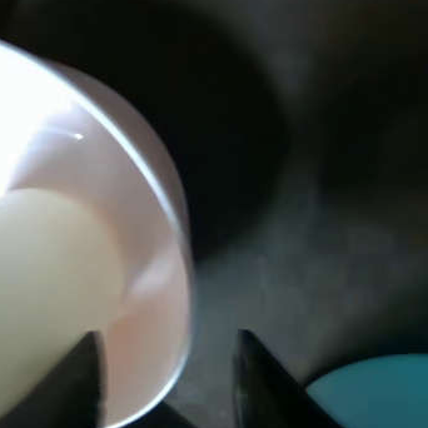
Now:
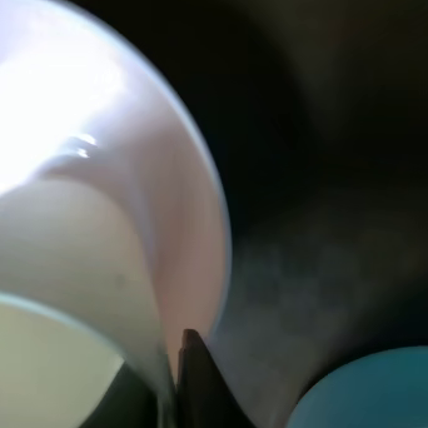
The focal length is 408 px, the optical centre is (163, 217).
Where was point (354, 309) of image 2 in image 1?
[344, 315]
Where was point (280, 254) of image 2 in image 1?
[266, 262]
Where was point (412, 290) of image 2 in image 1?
[403, 297]
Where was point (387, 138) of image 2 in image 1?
[373, 144]
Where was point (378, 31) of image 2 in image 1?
[360, 30]
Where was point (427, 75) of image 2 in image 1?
[415, 76]
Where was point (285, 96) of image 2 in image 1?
[263, 103]
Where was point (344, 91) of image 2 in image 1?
[325, 96]
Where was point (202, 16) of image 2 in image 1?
[169, 21]
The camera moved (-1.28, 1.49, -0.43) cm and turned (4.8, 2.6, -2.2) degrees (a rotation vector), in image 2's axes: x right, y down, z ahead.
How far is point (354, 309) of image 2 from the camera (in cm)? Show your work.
Same point in image 1: (344, 315)
Lens distortion: small
Without the rotation = (344, 315) rotated by (-4.8, -2.6, 2.2) degrees = (322, 356)
Disparity in y = 356 - 309 = 47 px
Pixels from centre = 356 - 217 = 139 px
Depth = (focal length · move down - pixels from centre · move ahead) / disparity = (408 · 1.49 - 139 · (-0.43)) / 47 = (607.92 - (-59.77)) / 47 = 667.69 / 47 = 14.2 cm
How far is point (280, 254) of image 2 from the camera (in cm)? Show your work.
Same point in image 1: (266, 262)
Lens distortion: small
Without the rotation = (266, 262) rotated by (-4.8, -2.6, 2.2) degrees = (245, 300)
Disparity in y = 300 - 254 = 46 px
Pixels from centre = 300 - 217 = 83 px
Depth = (focal length · move down - pixels from centre · move ahead) / disparity = (408 · 1.49 - 83 · (-0.43)) / 46 = (607.92 - (-35.69)) / 46 = 643.61 / 46 = 14.0 cm
